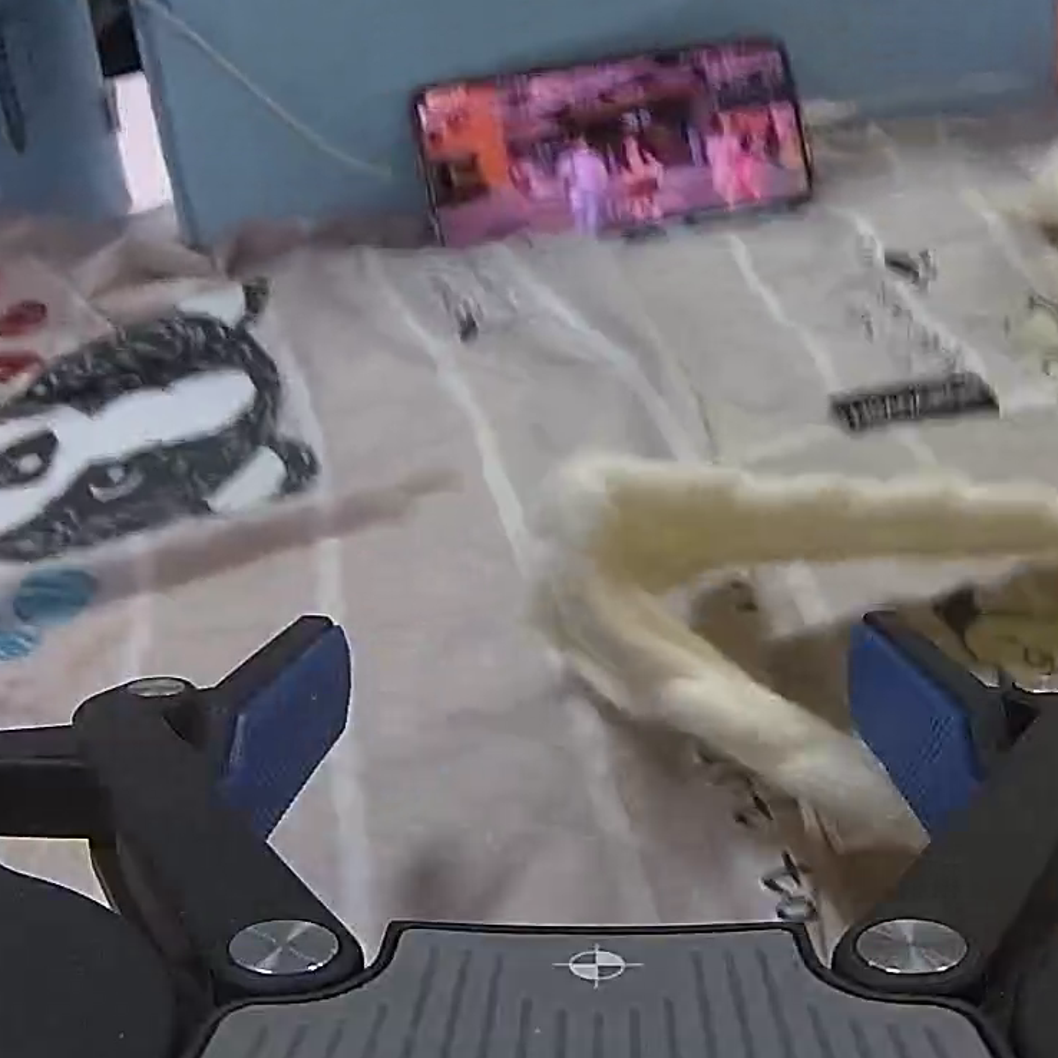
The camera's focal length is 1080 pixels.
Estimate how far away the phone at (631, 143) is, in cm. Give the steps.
True span: about 16.0 cm
Edge pixels: (420, 172), (804, 121)
Apparent span = sqrt((804 - 420)^2 + (172 - 121)^2) = 387 px
Depth = focal length * true span / apparent span = 1080 * 16.0 / 387 = 44.7 cm
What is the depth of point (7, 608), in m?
0.233
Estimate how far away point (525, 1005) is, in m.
0.056
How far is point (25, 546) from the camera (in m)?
0.259
